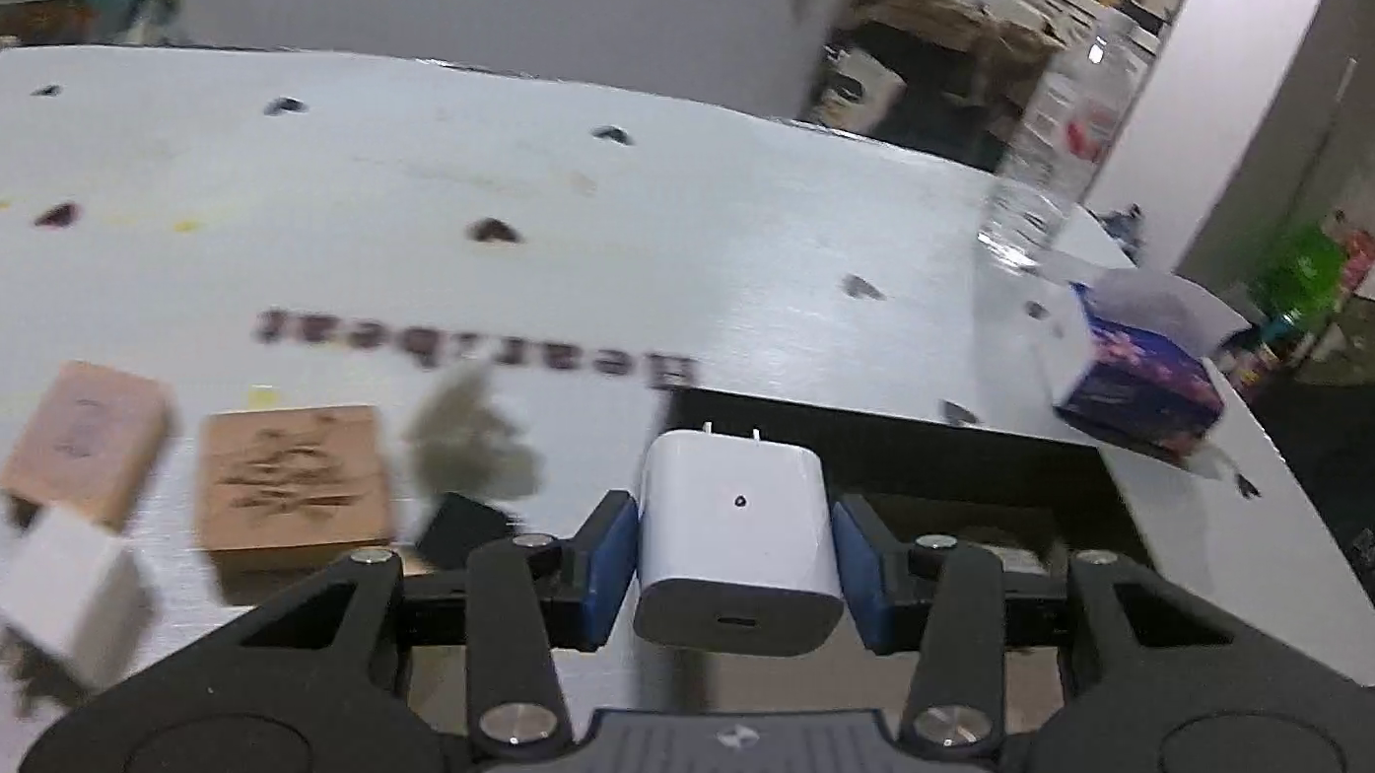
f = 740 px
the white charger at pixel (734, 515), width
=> 1.4 inches.
